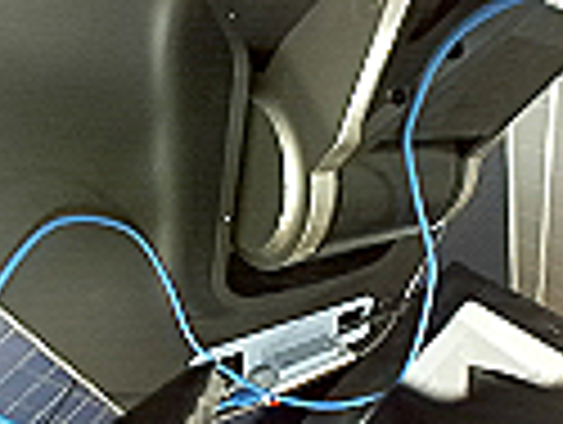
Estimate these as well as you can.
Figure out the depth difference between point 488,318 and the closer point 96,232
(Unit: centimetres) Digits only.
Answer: 64.5
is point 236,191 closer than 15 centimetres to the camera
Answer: no
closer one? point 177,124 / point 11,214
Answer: point 11,214
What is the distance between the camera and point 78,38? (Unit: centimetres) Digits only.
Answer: 21.8
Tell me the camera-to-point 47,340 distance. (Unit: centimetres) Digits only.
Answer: 24.7
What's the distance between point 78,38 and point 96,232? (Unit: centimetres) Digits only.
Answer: 11.3
